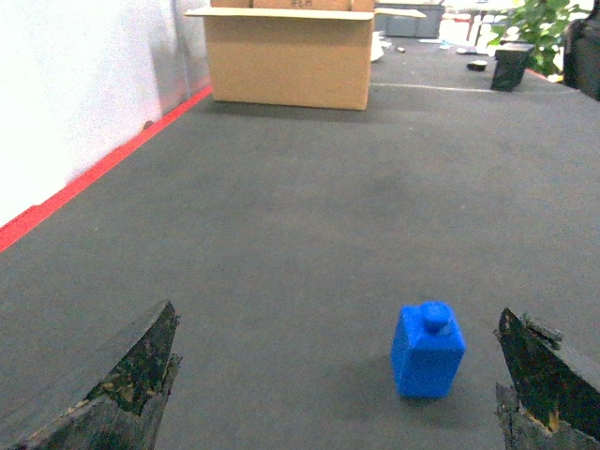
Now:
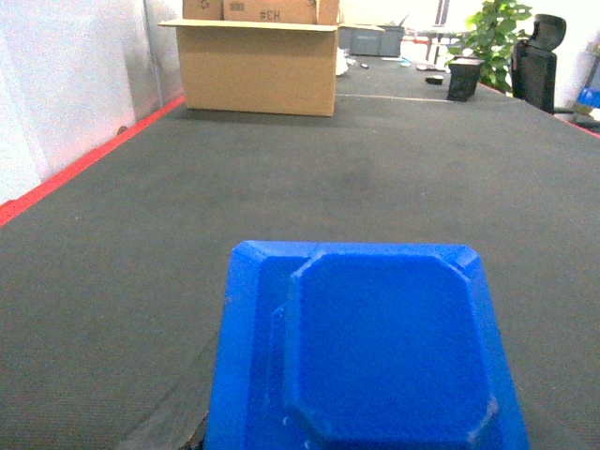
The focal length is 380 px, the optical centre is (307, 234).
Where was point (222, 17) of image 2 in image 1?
[251, 4]
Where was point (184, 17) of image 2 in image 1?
[211, 5]
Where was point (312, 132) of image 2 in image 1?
[343, 129]
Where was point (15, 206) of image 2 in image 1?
[37, 213]
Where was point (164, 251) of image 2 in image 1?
[182, 271]
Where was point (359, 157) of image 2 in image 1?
[393, 159]
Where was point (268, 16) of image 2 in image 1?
[299, 2]
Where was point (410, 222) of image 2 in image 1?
[448, 242]
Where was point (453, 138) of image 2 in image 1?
[497, 136]
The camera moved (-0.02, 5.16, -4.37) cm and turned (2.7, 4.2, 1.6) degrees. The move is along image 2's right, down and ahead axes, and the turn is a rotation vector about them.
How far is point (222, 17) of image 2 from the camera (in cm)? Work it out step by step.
In image 1: (251, 4)
Lens distortion: small
With the camera's turn undone = (251, 4) rotated by (-2.7, -4.2, -1.6) degrees = (218, 27)
Shift in y = 27 − 17 = 10 px
Pixels from centre = 27 − 234 = -207 px
Depth = (focal length × move down − pixels from centre × move ahead) ÷ shift = (380 × 5.16 − (-207) × (-4.37)) ÷ 10 = (1960.8 − 904.59) ÷ 10 = 1056.21 ÷ 10 = 105.6 cm
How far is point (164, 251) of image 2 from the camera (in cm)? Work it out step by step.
In image 1: (182, 271)
Lens distortion: small
With the camera's turn undone = (182, 271) rotated by (-2.7, -4.2, -1.6) degrees = (151, 294)
Shift in y = 294 − 251 = 43 px
Pixels from centre = 294 − 234 = 60 px
Depth = (focal length × move down − pixels from centre × move ahead) ÷ shift = (380 × 5.16 − 60 × (-4.37)) ÷ 43 = (1960.8 − (-262.2)) ÷ 43 = 2223 ÷ 43 = 51.7 cm
